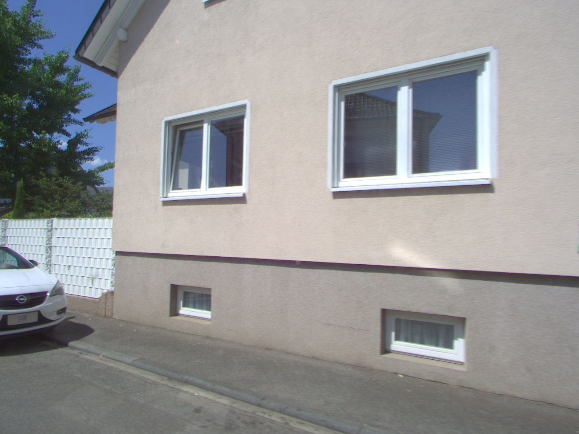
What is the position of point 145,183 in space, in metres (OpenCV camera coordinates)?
(-2.64, -0.59, 6.44)

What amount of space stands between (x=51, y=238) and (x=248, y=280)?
5.79 metres

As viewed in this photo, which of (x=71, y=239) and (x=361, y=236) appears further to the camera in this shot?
(x=71, y=239)

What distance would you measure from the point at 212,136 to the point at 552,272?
4.83 metres

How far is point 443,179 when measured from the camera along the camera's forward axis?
13.7 feet

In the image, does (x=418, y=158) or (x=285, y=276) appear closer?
(x=418, y=158)

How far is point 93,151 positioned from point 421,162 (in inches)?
661

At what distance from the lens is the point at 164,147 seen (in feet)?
20.6

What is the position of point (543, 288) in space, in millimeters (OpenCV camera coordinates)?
(2506, 680, 3653)

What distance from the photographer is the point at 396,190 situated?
14.2 ft

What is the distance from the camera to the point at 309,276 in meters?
4.83

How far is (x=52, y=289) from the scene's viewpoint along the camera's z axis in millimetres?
5339

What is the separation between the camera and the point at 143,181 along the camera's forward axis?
6.44 metres

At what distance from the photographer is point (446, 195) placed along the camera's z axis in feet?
13.4

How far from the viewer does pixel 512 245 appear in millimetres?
3764

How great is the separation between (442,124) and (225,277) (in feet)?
11.9

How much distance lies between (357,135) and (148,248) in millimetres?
4043

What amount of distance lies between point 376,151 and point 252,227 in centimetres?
201

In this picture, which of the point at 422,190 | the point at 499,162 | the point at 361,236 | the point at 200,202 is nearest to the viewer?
the point at 499,162

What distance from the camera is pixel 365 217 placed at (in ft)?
14.7

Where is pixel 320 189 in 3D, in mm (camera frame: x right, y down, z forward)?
(404, -353, 4798)

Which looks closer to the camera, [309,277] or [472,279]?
[472,279]

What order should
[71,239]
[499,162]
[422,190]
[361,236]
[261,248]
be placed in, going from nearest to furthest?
[499,162], [422,190], [361,236], [261,248], [71,239]
